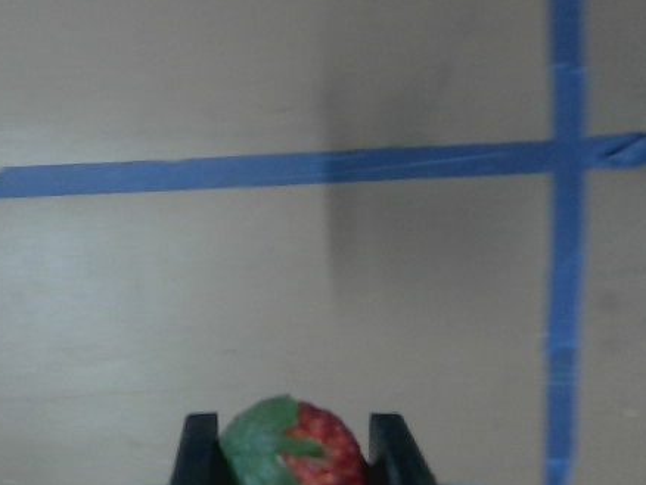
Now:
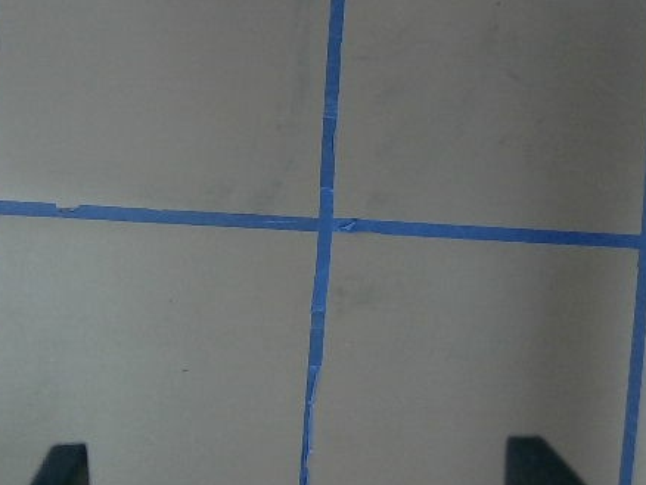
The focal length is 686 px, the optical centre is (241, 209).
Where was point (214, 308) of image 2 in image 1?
[326, 364]
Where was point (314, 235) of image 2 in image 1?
[544, 181]
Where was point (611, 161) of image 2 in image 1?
out of view
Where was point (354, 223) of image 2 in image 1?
[639, 144]
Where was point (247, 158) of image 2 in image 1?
[366, 19]
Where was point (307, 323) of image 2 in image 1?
[536, 376]
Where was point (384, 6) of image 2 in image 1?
out of view
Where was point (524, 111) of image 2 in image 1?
out of view
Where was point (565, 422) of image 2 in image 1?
out of view
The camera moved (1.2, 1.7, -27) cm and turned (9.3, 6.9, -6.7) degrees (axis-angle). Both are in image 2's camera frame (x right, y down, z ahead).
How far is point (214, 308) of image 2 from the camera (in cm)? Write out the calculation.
In image 1: (326, 364)
Lens distortion: small
With the camera's turn undone = (326, 364) rotated by (-9.3, -6.9, 6.7) degrees = (219, 490)
Disparity in y = 490 - 308 = 182 px
Pixels from centre = 490 - 209 = 281 px
Depth = (focal length * move down - pixels from centre * move ahead) / disparity = (686 * 1.7 - 281 * (-27)) / 182 = (1166.2 - (-7587)) / 182 = 8753.2 / 182 = 48.1 cm
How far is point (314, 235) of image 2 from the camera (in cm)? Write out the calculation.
In image 1: (544, 181)
Lens distortion: small
With the camera's turn undone = (544, 181) rotated by (-9.3, -6.9, 6.7) degrees = (447, 321)
Disparity in x = 447 - 314 = 133 px
Pixels from centre = 447 - 241 = 206 px
Depth = (focal length * move right - pixels from centre * move ahead) / disparity = (686 * 1.2 - 206 * (-27)) / 133 = (823.2 - (-5562)) / 133 = 6385.2 / 133 = 48.0 cm
